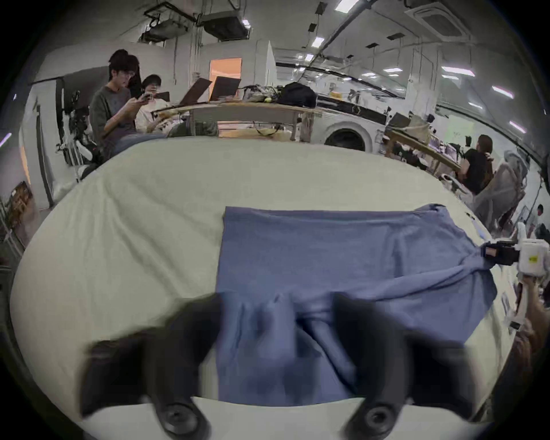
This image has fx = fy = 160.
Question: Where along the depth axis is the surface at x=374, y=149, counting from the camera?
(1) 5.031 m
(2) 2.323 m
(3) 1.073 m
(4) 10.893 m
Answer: 3

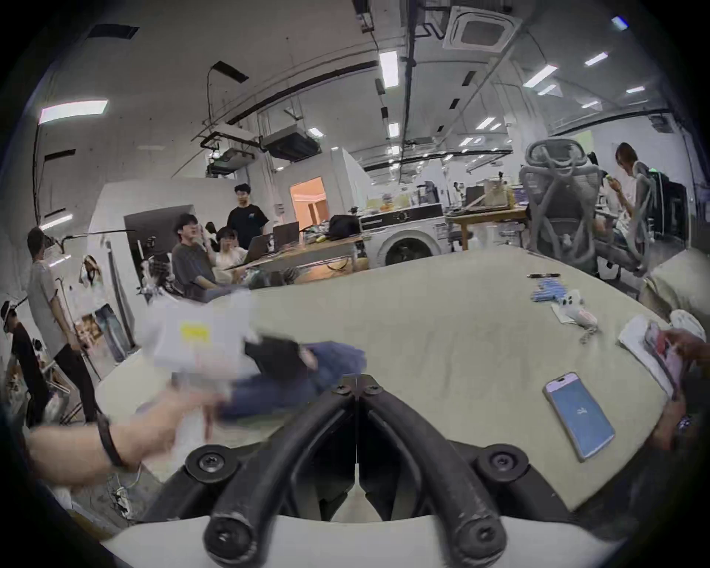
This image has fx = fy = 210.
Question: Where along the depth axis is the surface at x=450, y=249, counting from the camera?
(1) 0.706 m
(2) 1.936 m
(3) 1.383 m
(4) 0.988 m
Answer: 3

